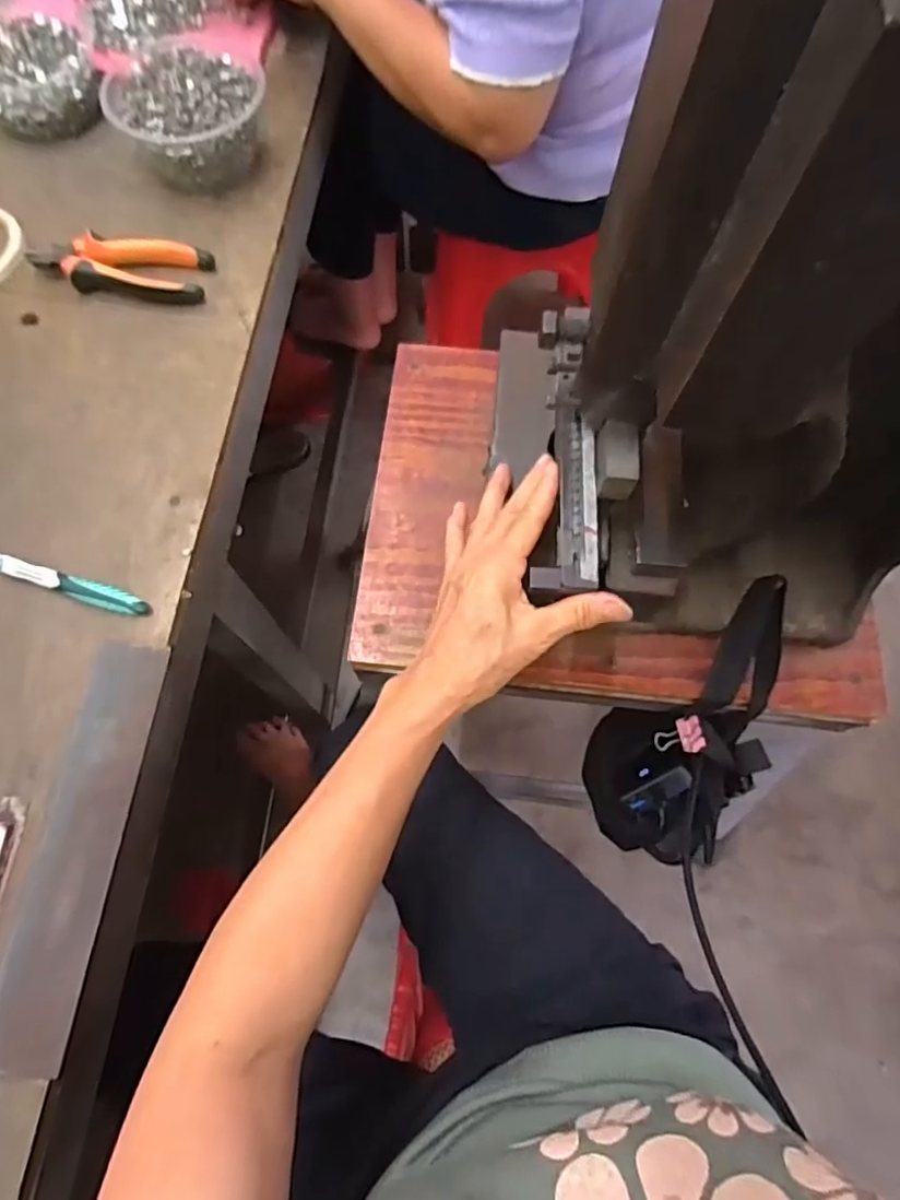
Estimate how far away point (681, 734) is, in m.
0.489
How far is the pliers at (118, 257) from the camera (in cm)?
53.7
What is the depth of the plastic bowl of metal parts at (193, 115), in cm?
56.4
